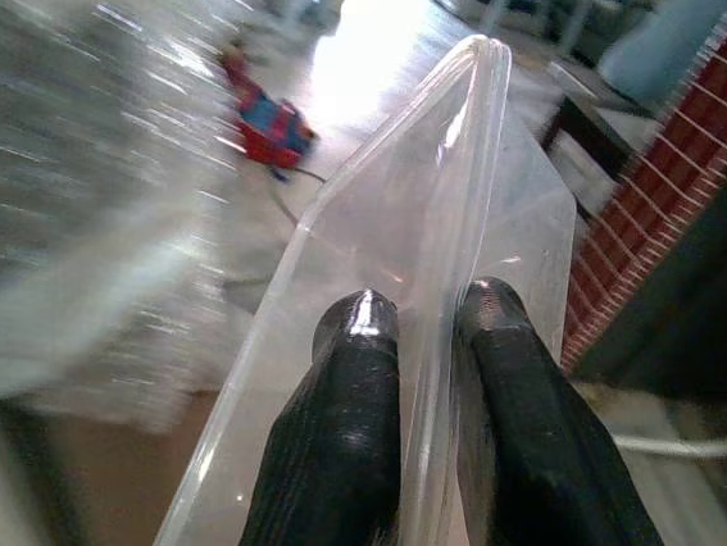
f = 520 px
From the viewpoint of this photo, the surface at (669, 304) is 36.0 inches away.
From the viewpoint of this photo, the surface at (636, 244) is 35.4 inches away.
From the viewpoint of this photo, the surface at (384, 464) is 2.3 inches away.
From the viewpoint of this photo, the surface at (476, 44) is 4.9 inches away.
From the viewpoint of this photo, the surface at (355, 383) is 2.6 inches away.
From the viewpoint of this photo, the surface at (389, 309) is 3.4 inches away.
